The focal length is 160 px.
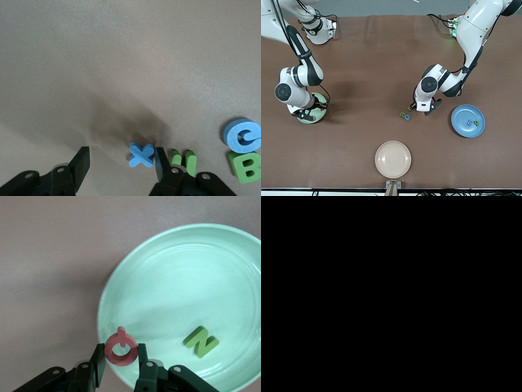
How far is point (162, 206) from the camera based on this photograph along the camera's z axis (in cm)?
15.7

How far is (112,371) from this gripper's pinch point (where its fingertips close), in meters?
0.061

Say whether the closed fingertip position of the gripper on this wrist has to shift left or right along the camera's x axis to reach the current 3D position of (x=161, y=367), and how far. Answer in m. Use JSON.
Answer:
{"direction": "right", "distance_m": 0.034}

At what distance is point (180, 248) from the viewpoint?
162 mm

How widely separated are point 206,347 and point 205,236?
12.5 centimetres

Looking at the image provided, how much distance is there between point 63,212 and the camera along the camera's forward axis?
0.523 ft

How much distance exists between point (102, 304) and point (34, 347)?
0.118 meters

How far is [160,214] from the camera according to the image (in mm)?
159

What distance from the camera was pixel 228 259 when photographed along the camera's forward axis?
6.46 inches

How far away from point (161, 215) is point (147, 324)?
0.118 metres

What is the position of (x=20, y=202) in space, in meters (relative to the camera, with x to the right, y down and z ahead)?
(-0.112, -0.092, 0.158)

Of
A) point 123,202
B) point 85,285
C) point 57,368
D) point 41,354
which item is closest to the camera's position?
point 57,368

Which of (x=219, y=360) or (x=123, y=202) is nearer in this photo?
(x=123, y=202)

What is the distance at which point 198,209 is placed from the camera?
0.158 m

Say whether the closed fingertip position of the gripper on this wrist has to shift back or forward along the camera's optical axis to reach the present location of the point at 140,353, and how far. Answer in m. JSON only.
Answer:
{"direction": "back", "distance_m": 0.029}

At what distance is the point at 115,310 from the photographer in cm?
17.6

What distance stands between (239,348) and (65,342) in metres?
0.213

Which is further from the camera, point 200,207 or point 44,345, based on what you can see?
point 44,345

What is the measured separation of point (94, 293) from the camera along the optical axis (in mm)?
180

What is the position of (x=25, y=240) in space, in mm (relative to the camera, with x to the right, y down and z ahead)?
(-113, -57, 166)

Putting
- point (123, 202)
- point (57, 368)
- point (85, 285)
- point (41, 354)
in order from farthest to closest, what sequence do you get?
point (41, 354) → point (85, 285) → point (123, 202) → point (57, 368)

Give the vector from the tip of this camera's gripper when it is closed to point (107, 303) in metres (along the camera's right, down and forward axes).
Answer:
(-0.014, -0.051, 0.001)

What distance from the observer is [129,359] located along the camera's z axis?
148 millimetres

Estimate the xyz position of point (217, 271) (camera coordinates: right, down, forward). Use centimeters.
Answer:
(9.3, -2.5, 16.9)

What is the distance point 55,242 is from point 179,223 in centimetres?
13.2

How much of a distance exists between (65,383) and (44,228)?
5.86 inches

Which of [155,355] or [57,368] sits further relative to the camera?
[155,355]
